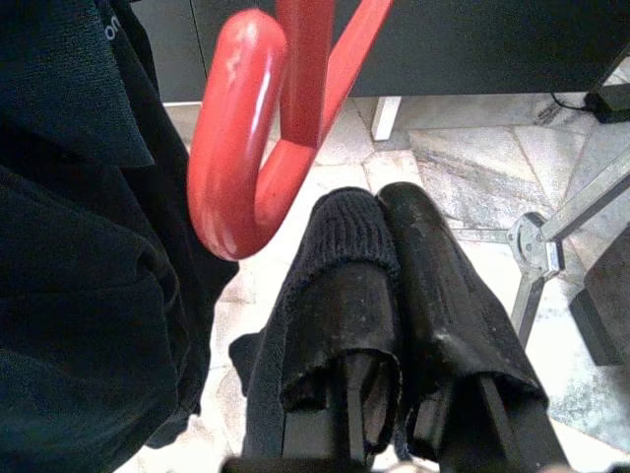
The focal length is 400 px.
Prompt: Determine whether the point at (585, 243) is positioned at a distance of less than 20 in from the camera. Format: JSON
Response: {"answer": false}

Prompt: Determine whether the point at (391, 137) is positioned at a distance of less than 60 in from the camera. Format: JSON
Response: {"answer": true}

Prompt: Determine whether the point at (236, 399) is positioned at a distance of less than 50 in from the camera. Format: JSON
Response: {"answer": true}

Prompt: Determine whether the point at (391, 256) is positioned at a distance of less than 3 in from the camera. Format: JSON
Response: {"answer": true}

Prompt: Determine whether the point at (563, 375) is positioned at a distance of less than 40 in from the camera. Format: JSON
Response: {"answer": true}

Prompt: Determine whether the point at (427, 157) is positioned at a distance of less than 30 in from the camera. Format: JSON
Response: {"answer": false}

